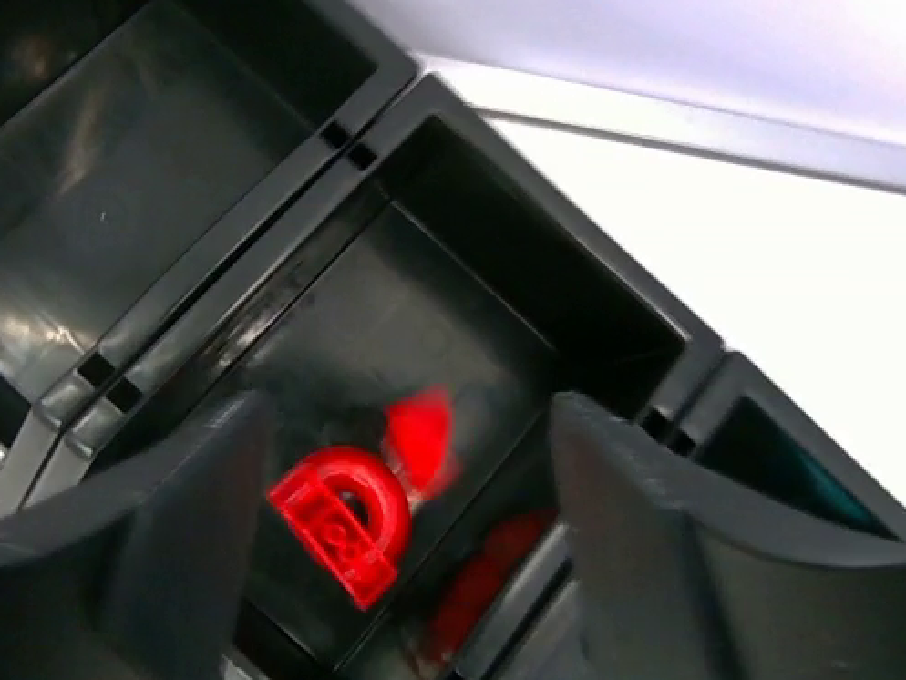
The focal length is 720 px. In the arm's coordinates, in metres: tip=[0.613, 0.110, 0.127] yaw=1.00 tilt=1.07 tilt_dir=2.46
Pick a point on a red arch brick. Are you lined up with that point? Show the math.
Red arch brick: at (343, 522)
Going straight down, the gripper lands at: (349, 429)
Error right in the image ~ -0.003 m
Error up in the image ~ -0.032 m
Image right, in the arm's axes = (cos(yaw), sin(yaw)) = (cos(1.00), sin(1.00)) = (0.540, 0.841)
Image up, in the arm's axes = (-sin(yaw), cos(yaw)) = (-0.841, 0.540)
Move = error right * image right + error up * image up = -0.003 * (0.540, 0.841) + (-0.032) * (-0.841, 0.540) = (0.025, -0.020) m
New position = tip + move = (0.613, 0.110) + (0.025, -0.020) = (0.638, 0.090) m
Length of the move = sqrt(0.025**2 + (-0.020)**2) = 0.032 m
Lined up (within 0.02 m)? 0.032 >= 0.02, so no
